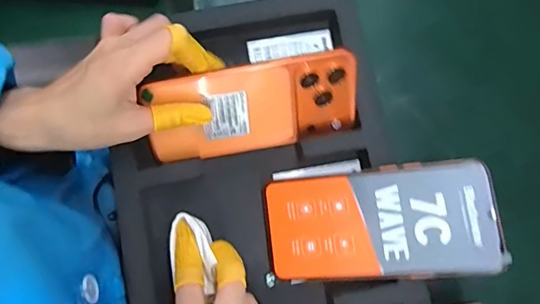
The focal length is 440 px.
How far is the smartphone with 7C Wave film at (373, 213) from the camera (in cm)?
32.6
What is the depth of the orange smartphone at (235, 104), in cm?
34.0
